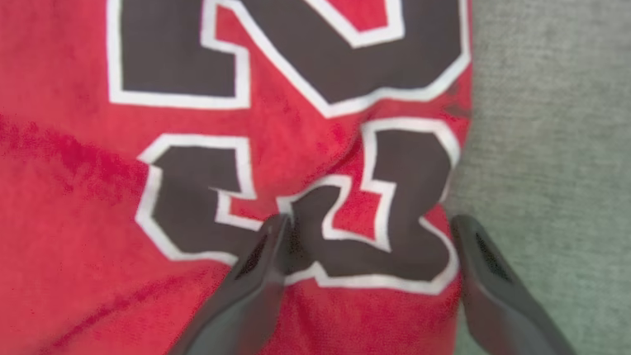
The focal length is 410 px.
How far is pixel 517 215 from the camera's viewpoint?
9.3cm

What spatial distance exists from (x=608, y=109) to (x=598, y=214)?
0.97 inches

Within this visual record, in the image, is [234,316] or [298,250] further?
[298,250]

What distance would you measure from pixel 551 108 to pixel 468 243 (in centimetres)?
3.8

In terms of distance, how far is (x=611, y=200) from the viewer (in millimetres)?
87

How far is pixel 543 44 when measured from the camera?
91mm

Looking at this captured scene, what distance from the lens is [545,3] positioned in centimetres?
9.2

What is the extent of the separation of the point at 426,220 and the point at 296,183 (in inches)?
1.30

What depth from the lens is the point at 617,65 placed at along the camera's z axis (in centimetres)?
8.7

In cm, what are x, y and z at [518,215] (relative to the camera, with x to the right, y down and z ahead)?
(4.9, 0.9, 9.2)

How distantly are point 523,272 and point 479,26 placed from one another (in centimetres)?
6.1

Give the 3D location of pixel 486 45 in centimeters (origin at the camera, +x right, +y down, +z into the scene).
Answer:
(4.1, -3.2, 9.5)

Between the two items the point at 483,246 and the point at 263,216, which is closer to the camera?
the point at 483,246

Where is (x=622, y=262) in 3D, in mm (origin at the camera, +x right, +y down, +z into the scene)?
(73, 20, 86)

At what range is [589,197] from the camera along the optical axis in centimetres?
8.8

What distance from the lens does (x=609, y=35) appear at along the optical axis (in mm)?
87

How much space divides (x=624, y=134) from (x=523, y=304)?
5.0cm

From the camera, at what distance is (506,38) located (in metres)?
0.094

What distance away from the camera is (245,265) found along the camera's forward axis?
3.53 inches
